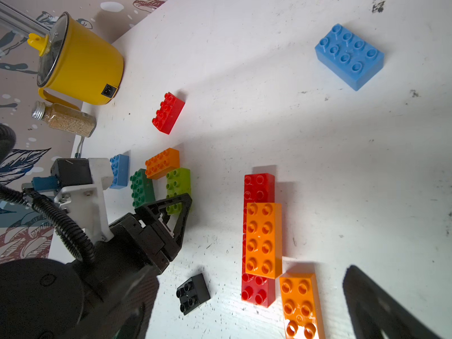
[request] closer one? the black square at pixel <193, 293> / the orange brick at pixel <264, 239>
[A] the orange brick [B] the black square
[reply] A
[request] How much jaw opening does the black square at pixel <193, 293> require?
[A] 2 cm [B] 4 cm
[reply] B
